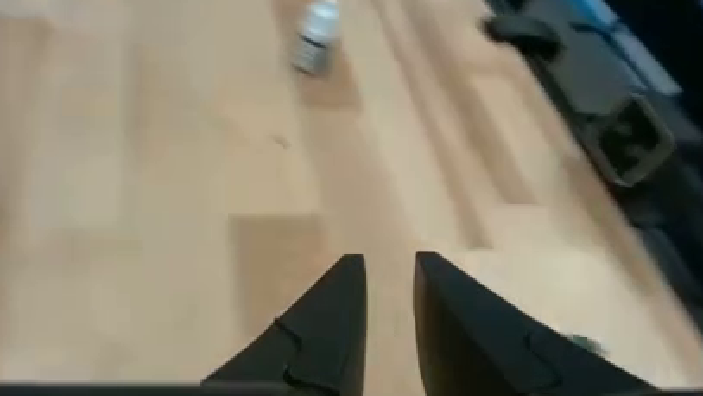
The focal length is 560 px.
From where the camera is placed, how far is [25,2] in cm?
31.8

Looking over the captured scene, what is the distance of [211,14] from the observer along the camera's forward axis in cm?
35.6

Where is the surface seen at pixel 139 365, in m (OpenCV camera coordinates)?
(-0.080, 0.063, 0.211)

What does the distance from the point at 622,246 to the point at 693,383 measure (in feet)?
0.258

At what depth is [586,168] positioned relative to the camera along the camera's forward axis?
1.170 ft

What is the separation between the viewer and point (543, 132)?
1.212 ft

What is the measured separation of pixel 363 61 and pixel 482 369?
0.318 meters

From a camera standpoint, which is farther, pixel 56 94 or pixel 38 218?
pixel 56 94

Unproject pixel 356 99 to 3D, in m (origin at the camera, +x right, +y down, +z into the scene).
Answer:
(0.003, -0.060, 0.341)

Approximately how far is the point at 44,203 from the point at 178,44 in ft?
0.436

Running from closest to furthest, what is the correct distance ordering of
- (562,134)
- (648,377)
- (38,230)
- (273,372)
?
(273,372)
(38,230)
(648,377)
(562,134)

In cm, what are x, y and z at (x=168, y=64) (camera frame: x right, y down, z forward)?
(-10.5, -7.6, 31.7)

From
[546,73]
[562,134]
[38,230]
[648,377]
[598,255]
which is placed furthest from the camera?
[546,73]

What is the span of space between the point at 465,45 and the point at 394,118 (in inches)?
4.42

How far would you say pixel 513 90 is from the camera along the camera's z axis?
1.284ft

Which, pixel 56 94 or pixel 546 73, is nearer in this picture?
pixel 56 94

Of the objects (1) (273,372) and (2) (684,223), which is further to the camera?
(2) (684,223)

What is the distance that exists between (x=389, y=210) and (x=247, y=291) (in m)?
0.088

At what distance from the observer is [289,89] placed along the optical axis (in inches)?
13.01

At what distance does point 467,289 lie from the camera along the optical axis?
0.289 feet

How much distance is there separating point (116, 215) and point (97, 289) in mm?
38

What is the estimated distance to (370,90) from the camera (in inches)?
13.75

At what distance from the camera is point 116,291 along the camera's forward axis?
227 millimetres
